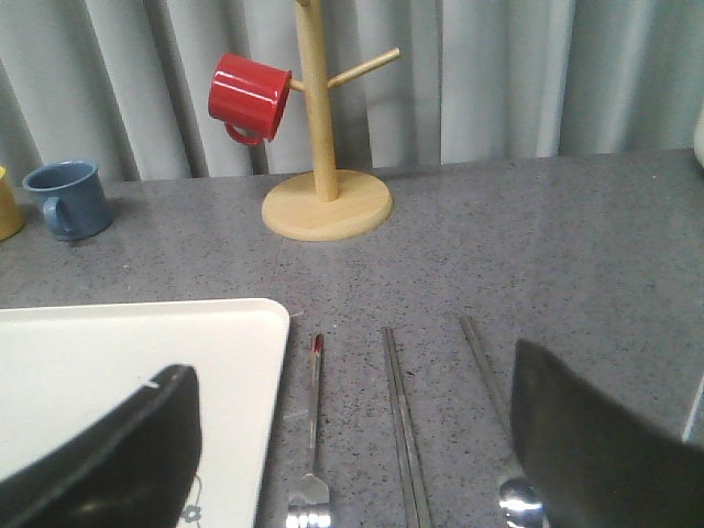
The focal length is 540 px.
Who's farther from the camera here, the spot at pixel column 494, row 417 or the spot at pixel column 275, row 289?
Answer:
The spot at pixel column 275, row 289 is further.
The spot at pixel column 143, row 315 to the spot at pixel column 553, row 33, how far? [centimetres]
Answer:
Straight line: 51.4 cm.
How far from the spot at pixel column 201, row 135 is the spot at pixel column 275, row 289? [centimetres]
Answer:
approx 29.0 cm
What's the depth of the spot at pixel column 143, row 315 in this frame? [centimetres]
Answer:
Its depth is about 47.0 cm.
